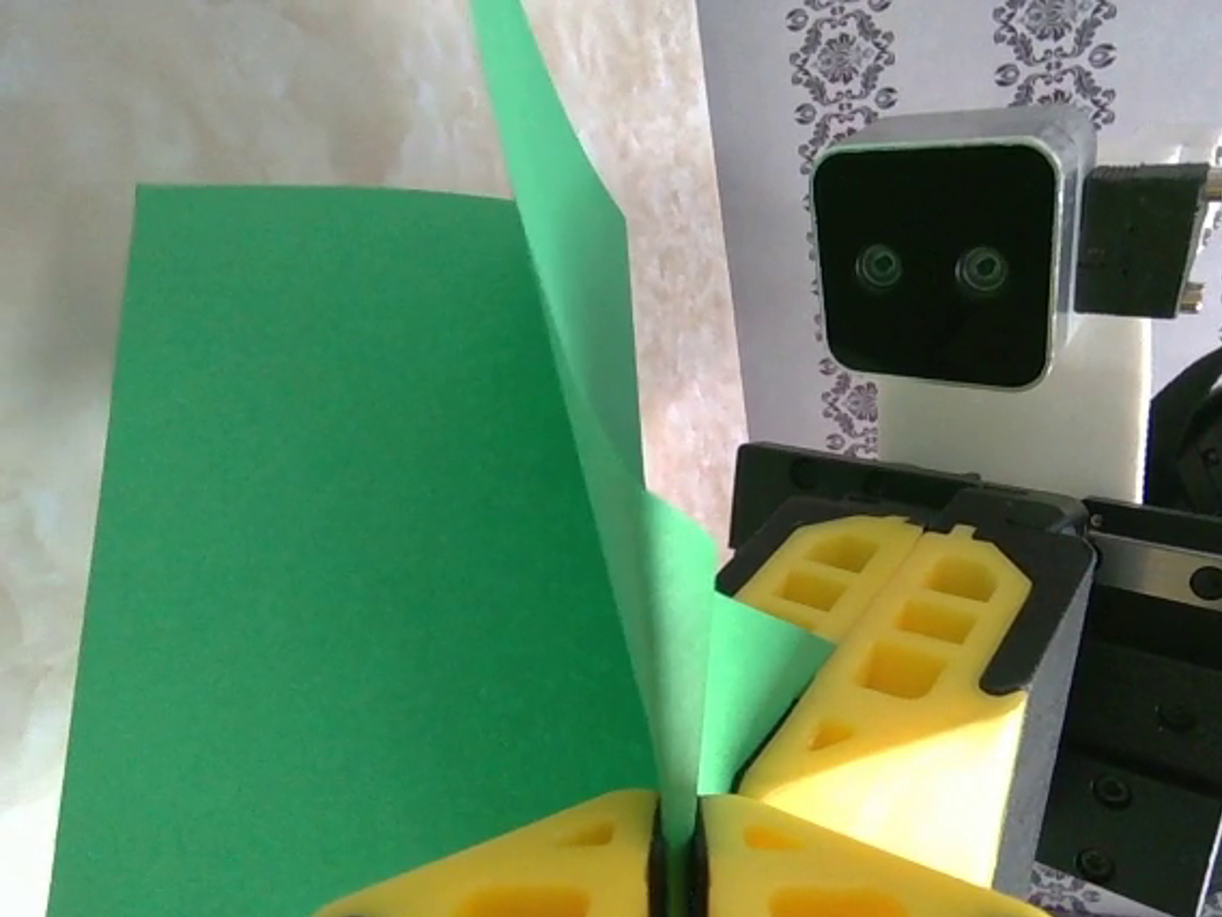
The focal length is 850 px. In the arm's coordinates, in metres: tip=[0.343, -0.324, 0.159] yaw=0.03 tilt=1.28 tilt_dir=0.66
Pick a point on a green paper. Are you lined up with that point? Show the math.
Green paper: at (356, 668)
Spot straight below the gripper: (102, 778)
Offset right in the picture ≈ 0.020 m
Offset up in the picture ≈ 0.016 m
Picture right, in the arm's axes = (cos(yaw), sin(yaw)) = (cos(0.03), sin(0.03)) = (1.000, 0.030)
Picture up, in the arm's axes = (-sin(yaw), cos(yaw)) = (-0.030, 1.000)
Move = offset right × picture right + offset up × picture up = 0.020 × (1.000, 0.030) + 0.016 × (-0.030, 1.000) = (0.020, 0.017) m
Goal = tip + move = (0.343, -0.324) + (0.020, 0.017) = (0.363, -0.307) m
Distance to move = √(0.020² + 0.017²) = 0.026 m
Lined up (within 0.02 m)? 0.026 ≥ 0.02, so no
